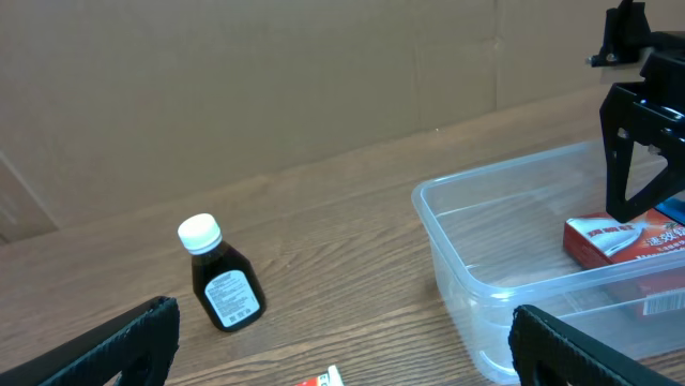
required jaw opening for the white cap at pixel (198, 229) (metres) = 0.030
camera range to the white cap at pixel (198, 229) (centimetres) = 27.6
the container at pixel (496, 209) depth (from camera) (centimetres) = 30.9
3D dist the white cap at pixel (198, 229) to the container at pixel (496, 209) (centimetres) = 25.4
